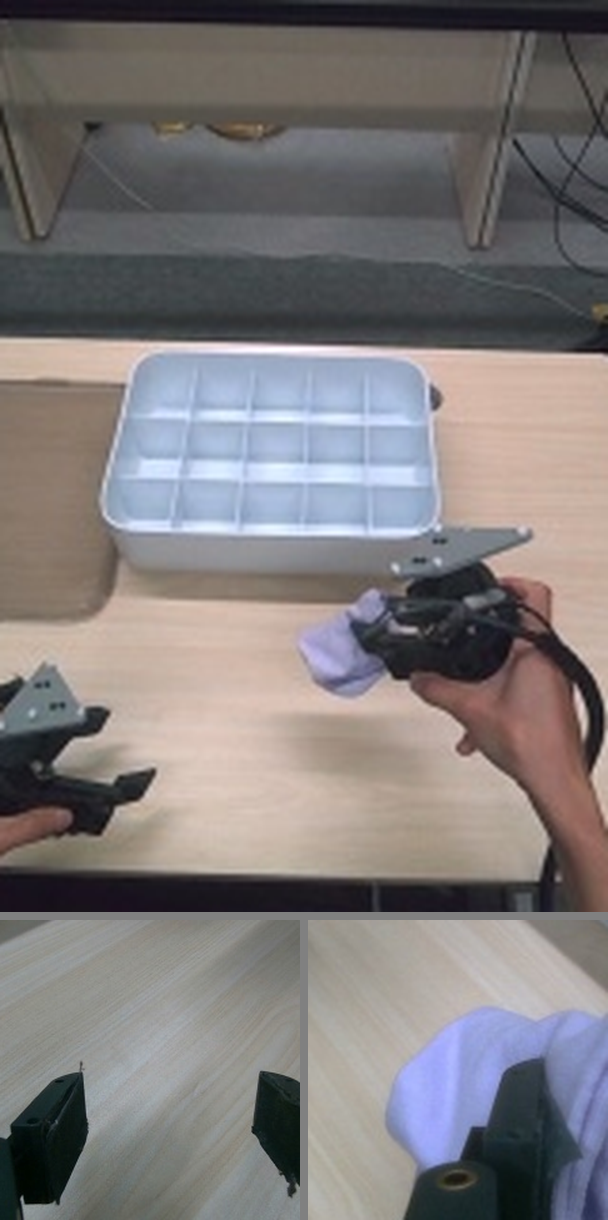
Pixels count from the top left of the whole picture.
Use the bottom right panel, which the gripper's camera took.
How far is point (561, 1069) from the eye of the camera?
87 mm

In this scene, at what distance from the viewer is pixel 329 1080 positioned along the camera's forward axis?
10.61 inches

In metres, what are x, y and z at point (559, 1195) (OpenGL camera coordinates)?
(0.016, -0.020, -0.076)

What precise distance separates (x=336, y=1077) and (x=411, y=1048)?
0.04 metres

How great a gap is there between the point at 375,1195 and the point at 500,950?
0.15m

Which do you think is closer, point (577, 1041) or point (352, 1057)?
point (577, 1041)

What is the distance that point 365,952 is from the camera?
1.000 ft

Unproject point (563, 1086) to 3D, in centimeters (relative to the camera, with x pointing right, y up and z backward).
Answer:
(1.8, -0.3, -8.3)

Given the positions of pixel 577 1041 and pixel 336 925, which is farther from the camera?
pixel 336 925

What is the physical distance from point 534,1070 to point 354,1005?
8.36 inches

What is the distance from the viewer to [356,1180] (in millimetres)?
241

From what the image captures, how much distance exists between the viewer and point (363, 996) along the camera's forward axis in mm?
290

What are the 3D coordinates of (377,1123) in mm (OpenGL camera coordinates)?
(-37, -26, -252)

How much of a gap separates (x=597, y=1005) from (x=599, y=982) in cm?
1.5

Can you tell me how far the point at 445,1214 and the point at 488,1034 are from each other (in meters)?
0.06

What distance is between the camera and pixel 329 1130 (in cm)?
25.6

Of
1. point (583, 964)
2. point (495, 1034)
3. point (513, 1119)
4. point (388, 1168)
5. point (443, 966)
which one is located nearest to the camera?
point (513, 1119)

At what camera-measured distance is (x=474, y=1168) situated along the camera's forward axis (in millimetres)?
71

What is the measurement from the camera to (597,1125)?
0.08 m

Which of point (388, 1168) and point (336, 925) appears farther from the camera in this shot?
point (336, 925)

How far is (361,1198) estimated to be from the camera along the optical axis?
0.24 metres

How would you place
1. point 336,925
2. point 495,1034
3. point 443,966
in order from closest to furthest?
point 495,1034 < point 443,966 < point 336,925
